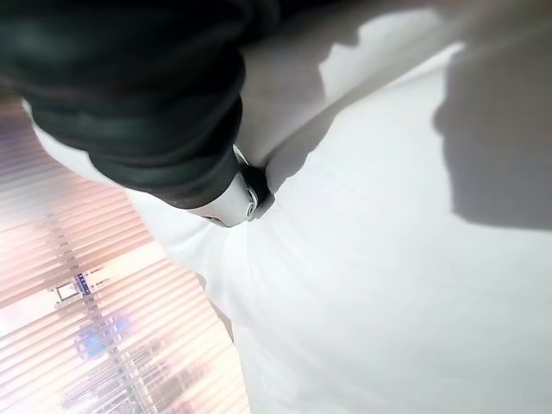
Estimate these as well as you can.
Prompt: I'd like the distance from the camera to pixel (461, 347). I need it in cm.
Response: ~12.8cm

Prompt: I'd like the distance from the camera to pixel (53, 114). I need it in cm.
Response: ~6.8cm

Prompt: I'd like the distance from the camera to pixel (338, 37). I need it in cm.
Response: ~9.2cm

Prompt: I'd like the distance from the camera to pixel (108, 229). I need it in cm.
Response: ~99.5cm

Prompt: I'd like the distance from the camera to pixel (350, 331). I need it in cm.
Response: ~13.5cm

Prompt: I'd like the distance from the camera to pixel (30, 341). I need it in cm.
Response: ~82.6cm

